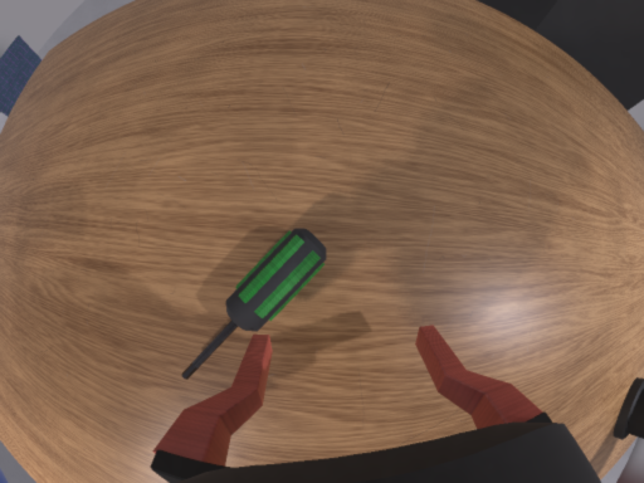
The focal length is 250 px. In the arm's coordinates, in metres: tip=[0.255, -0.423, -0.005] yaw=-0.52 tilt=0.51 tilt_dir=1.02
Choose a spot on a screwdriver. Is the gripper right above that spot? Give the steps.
Screwdriver: at (268, 287)
Where the gripper would land: (340, 333)
Gap right in the image ≈ -0.029 m
Gap up in the image ≈ 0.022 m
Image right, in the arm's axes = (cos(yaw), sin(yaw)) = (cos(-0.52), sin(-0.52)) = (0.868, -0.497)
Image up, in the arm's axes = (-sin(yaw), cos(yaw)) = (0.497, 0.868)
Move = gap right * image right + gap up * image up = -0.029 * (0.868, -0.497) + 0.022 * (0.497, 0.868) = (-0.014, 0.034) m
Goal = tip + move = (0.255, -0.423) + (-0.014, 0.034) = (0.241, -0.389) m
Length of the move = sqrt((-0.014)^2 + 0.034^2) = 0.037 m
Lined up (within 0.02 m)? 0.037 >= 0.02, so no
